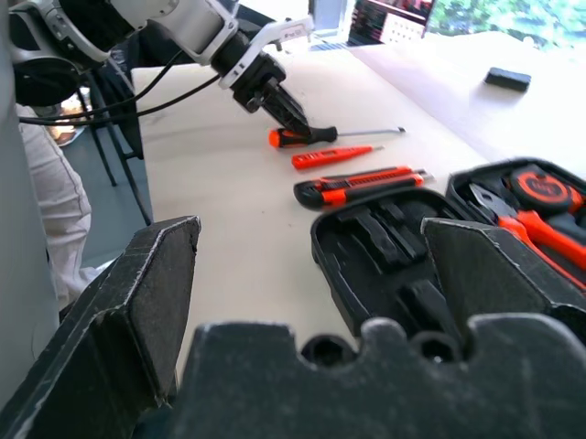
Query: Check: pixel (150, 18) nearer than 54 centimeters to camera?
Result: Yep
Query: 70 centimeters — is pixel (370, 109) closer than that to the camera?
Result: Yep
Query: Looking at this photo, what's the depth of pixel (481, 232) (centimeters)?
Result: 7.6 centimeters
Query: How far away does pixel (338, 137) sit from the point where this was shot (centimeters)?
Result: 44.4 centimeters
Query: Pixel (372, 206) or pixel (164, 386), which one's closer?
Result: Pixel (164, 386)
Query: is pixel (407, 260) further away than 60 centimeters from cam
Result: Nope
